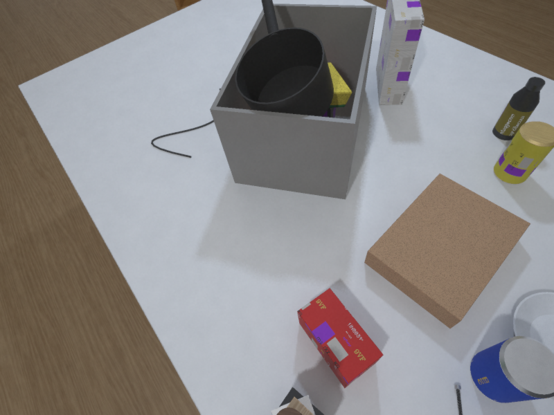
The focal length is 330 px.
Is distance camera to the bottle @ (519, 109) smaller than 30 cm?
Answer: no
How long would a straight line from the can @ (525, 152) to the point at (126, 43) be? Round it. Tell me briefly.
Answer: The distance is about 125 cm.
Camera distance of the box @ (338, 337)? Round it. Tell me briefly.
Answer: 50 cm or so.
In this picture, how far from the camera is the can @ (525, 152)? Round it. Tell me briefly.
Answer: Estimated at 63 cm.
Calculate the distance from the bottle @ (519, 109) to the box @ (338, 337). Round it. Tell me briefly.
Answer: Close to 62 cm.
